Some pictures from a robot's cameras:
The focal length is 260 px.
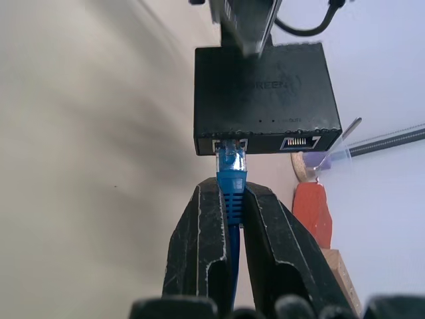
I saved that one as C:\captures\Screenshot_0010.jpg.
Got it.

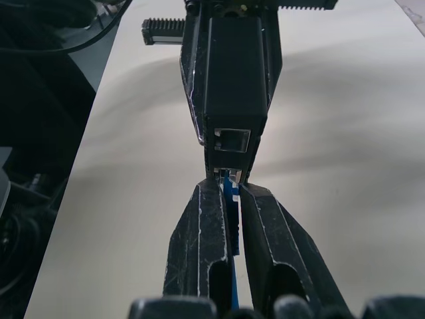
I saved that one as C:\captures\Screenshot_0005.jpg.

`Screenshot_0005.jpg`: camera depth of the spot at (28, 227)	287 mm
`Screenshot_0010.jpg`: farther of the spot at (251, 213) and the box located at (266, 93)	the box located at (266, 93)
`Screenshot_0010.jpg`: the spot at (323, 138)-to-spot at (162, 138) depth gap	103 mm
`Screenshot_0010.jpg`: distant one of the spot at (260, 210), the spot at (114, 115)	the spot at (114, 115)
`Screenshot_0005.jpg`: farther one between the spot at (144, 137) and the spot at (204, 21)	the spot at (144, 137)
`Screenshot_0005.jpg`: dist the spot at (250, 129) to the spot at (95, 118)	277 mm
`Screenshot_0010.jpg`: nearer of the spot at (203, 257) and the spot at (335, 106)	the spot at (203, 257)
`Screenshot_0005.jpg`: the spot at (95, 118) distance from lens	309 mm
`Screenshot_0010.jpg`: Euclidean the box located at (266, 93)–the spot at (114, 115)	110 mm
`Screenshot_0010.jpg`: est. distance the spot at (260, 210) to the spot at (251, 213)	4 mm
